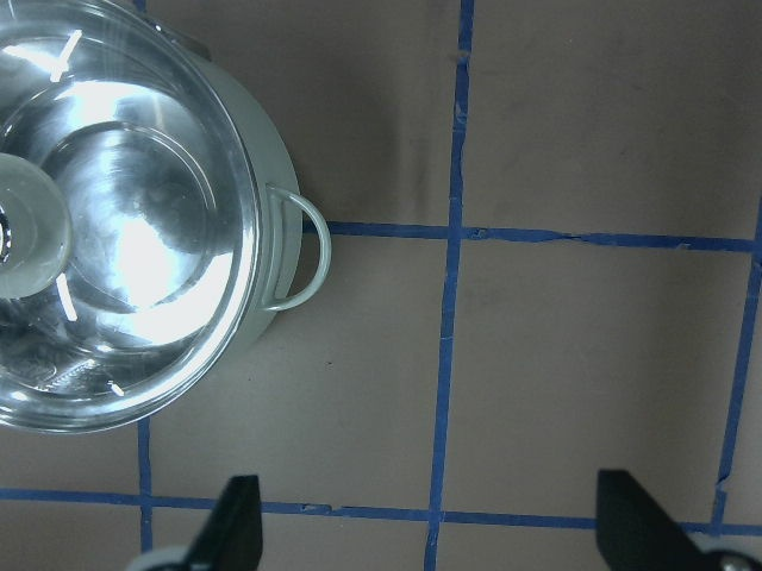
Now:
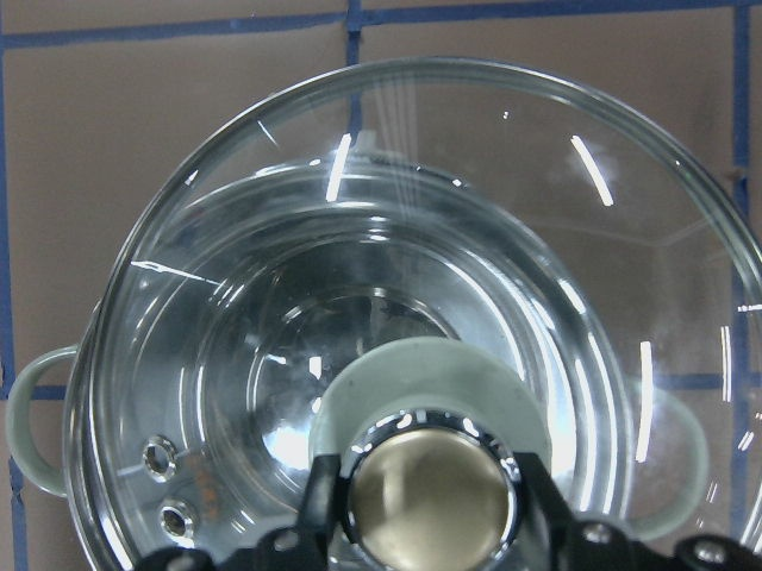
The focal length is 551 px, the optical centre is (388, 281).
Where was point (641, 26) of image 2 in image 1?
out of view
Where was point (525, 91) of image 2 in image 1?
out of view
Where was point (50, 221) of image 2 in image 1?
out of view
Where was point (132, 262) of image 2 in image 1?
out of view
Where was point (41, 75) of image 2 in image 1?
out of view
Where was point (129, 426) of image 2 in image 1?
out of view
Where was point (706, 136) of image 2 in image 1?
[438, 21]
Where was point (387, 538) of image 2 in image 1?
out of view
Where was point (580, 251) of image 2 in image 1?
[324, 114]
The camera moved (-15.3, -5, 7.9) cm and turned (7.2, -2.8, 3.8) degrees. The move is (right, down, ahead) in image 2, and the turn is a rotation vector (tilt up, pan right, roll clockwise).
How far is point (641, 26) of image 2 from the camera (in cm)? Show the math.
In image 1: out of view, so can't triangulate
Depth ≈ 34.2 cm
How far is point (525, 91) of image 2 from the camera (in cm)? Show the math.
In image 1: out of view, so can't triangulate
Depth ≈ 20.6 cm
